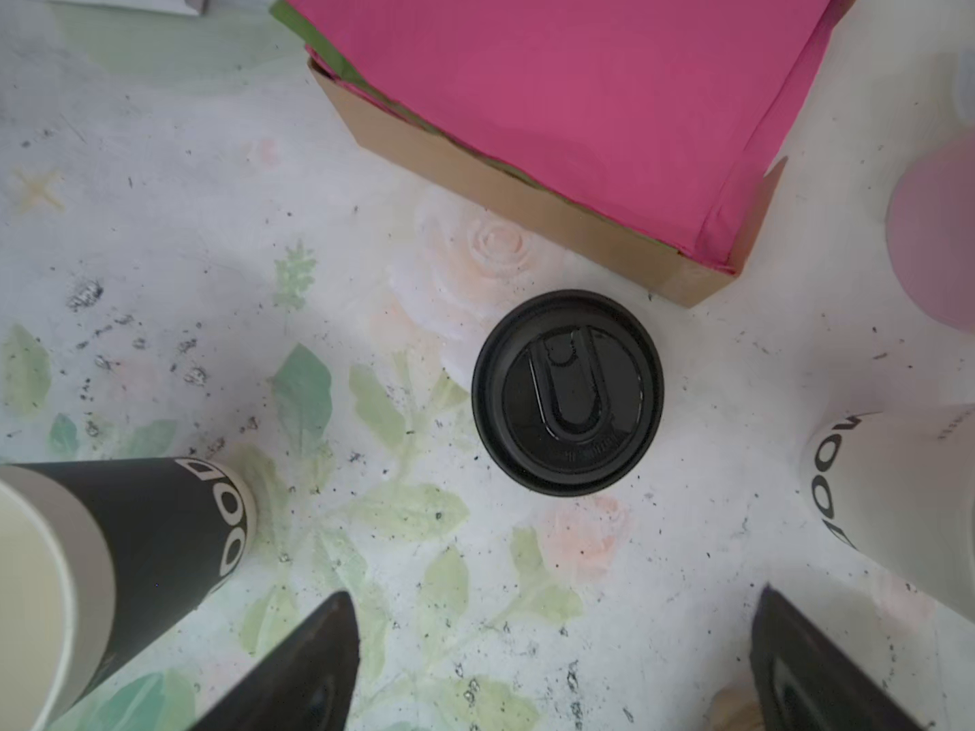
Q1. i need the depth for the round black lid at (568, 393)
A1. Close to 21.1 cm.

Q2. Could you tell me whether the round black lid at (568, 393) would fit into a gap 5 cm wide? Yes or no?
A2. No.

